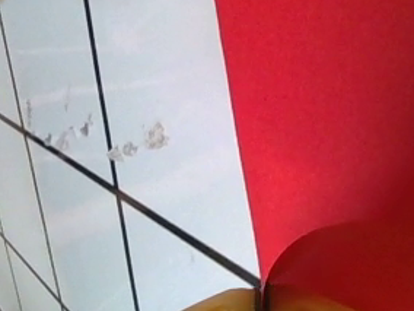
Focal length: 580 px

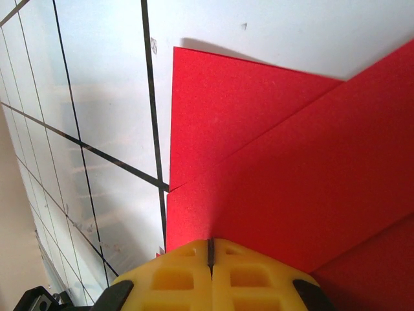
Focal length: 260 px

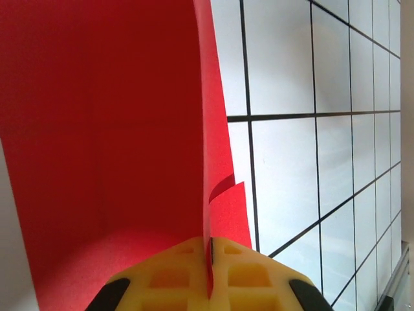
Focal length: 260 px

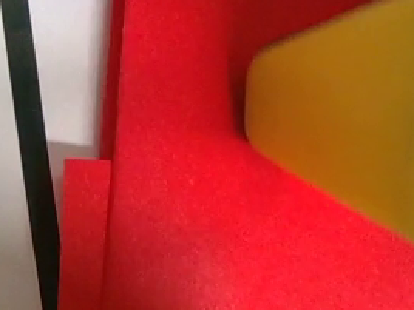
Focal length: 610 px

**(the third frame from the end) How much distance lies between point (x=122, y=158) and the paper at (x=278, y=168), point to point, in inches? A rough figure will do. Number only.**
4

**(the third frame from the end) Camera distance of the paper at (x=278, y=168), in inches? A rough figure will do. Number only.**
3

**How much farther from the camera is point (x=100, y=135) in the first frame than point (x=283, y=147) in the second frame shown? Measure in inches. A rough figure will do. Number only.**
6

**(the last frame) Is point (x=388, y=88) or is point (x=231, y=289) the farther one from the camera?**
point (x=231, y=289)

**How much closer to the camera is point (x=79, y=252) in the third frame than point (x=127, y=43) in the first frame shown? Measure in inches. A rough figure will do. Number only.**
3

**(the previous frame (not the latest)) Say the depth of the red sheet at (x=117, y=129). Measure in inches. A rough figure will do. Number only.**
4

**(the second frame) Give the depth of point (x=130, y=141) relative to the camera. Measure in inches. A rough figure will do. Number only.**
5

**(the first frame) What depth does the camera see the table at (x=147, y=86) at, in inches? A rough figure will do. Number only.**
7

